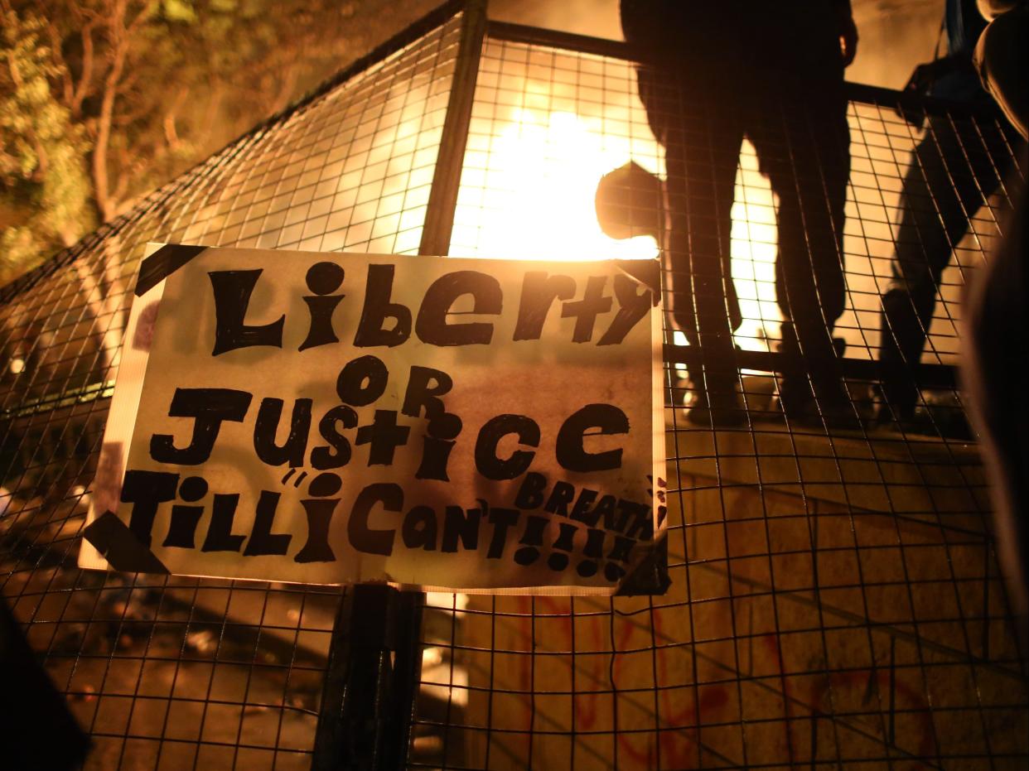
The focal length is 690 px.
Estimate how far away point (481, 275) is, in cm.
77.5
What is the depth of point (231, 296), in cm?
78.4
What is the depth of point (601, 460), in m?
0.716
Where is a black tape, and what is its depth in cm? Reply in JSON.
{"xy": [122, 546], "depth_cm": 70.8}
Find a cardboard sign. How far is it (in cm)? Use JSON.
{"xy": [384, 421], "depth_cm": 72.6}
